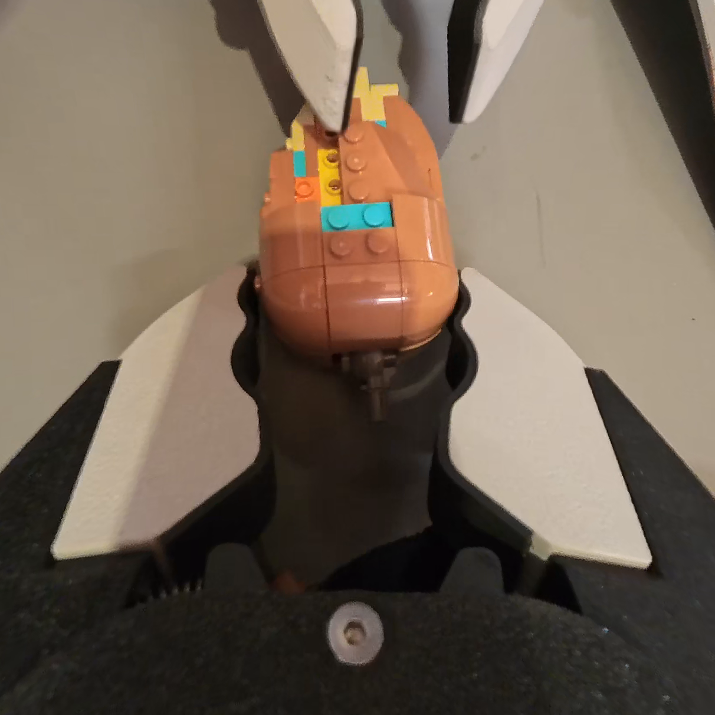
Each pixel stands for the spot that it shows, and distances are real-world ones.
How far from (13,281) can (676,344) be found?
0.687 feet

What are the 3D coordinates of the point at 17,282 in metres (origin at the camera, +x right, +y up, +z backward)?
(-0.107, 0.025, -0.147)

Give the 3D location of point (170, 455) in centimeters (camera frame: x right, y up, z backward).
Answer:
(-2.9, -1.4, -7.5)

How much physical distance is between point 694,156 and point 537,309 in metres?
0.08

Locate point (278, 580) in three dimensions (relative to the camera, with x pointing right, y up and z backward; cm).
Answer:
(-2.2, -6.0, -14.0)

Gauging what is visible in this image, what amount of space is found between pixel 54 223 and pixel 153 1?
90 millimetres

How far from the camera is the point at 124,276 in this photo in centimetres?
14.9

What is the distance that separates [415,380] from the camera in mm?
147

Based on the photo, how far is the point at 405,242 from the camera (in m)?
0.10

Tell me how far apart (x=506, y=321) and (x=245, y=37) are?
5.53 inches

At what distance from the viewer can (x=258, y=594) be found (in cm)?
5.7

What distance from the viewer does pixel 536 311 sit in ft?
0.49

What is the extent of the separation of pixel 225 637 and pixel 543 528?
1.65 inches

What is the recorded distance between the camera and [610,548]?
6.6 cm

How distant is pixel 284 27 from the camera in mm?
92

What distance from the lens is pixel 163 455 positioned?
0.07 m

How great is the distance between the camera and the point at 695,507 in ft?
0.23
